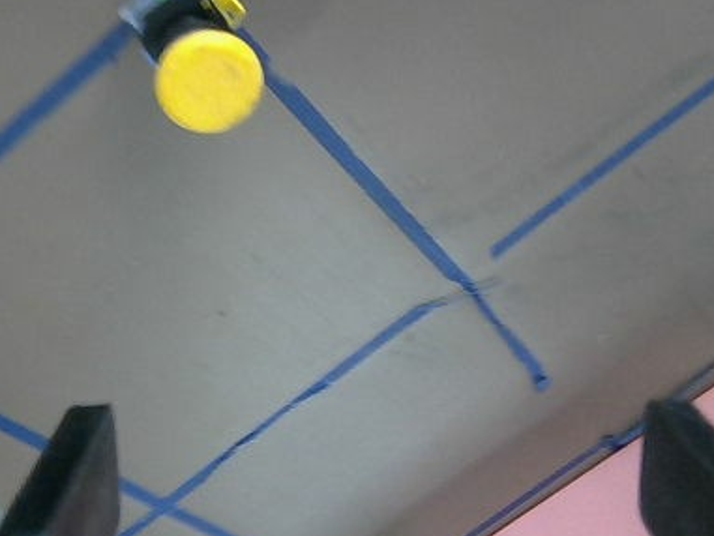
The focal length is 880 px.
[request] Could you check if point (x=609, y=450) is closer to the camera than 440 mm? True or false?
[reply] False.
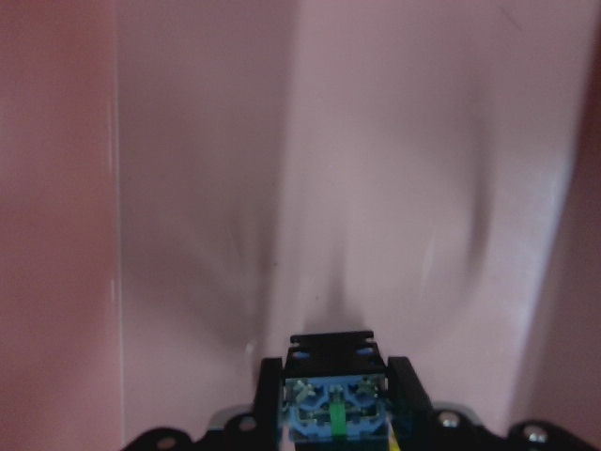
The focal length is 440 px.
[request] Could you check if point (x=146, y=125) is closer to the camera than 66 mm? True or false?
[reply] False.
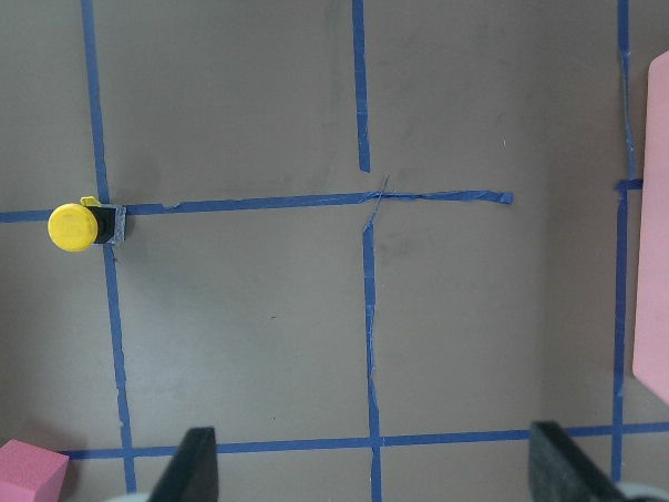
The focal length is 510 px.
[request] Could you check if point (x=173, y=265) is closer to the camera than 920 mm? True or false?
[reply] True.
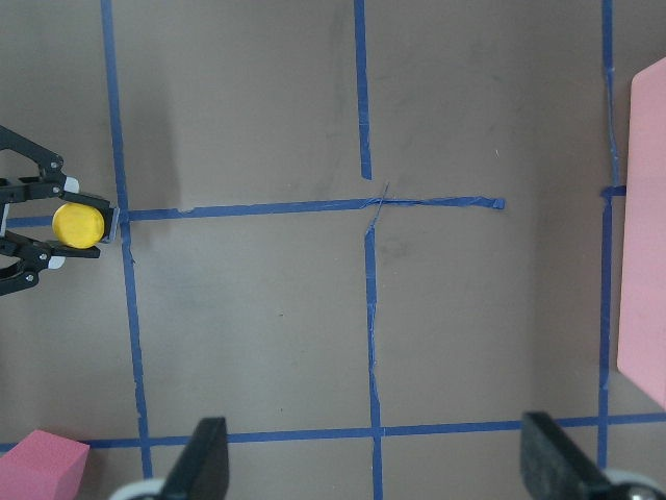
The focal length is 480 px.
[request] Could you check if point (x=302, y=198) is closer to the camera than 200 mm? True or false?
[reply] False.
